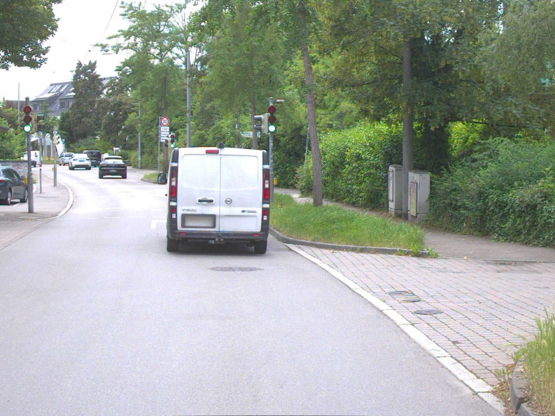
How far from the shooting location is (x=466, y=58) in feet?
95.2

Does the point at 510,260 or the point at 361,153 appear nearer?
the point at 510,260

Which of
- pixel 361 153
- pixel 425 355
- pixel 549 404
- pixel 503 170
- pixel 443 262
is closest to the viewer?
pixel 549 404

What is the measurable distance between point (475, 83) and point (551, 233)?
12681mm

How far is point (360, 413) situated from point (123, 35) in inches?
2892

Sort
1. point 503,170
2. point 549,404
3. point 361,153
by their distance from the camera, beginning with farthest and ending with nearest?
point 361,153, point 503,170, point 549,404

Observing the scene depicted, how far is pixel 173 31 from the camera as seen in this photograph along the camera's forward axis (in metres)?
79.5

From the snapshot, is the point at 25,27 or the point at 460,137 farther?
the point at 460,137

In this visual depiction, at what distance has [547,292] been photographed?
15.2 meters

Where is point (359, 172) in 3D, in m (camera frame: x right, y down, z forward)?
(2.64, -1.15, 38.27)

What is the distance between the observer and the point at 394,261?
65.5 ft

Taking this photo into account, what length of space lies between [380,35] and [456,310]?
17.9 metres

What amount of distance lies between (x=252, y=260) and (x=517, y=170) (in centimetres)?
792

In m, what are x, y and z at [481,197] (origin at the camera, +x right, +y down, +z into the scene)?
(4.56, -0.22, 26.60)

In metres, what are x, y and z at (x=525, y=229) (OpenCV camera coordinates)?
(5.08, 0.44, 24.39)

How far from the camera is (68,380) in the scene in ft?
28.5

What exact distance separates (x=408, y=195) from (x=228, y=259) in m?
14.7

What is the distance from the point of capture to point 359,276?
17.4 meters

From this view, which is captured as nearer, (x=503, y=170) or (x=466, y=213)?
(x=503, y=170)

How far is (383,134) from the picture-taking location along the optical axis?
1469 inches

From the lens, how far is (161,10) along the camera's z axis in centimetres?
7745

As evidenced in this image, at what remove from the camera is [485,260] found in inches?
827

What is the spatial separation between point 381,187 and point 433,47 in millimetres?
6300
